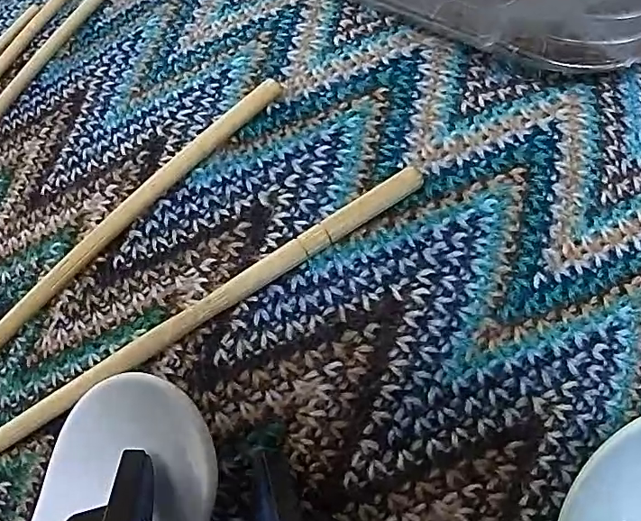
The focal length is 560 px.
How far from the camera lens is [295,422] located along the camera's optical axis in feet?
0.396

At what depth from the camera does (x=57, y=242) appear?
149 millimetres

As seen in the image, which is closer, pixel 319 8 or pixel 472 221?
pixel 472 221

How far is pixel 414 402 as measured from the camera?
0.387ft

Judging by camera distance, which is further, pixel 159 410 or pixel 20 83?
pixel 20 83

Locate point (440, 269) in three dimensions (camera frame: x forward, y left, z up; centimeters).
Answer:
(12.8, -2.8, -0.2)

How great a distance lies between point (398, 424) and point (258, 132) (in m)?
0.084

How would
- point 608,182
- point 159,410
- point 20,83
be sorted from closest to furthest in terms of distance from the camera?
point 159,410 < point 608,182 < point 20,83

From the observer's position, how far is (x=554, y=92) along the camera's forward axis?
14.1 cm

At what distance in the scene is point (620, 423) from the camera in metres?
0.109

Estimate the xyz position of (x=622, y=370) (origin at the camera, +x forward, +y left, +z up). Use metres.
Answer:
(0.113, -0.071, -0.022)

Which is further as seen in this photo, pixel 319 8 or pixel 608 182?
pixel 319 8

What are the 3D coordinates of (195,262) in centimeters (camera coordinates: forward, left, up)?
(13.9, 3.2, 0.0)

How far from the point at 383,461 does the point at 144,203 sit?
0.299 feet

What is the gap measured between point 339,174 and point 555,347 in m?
0.067

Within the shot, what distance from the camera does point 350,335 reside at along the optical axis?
12.6 centimetres

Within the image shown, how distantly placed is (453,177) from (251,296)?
0.191 feet

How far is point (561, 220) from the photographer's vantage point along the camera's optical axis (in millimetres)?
128

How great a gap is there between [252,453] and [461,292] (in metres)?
0.060

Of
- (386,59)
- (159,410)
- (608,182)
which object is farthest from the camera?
(386,59)

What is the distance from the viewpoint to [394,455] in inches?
4.52

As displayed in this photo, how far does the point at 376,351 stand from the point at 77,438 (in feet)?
0.233

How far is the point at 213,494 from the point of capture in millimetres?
105
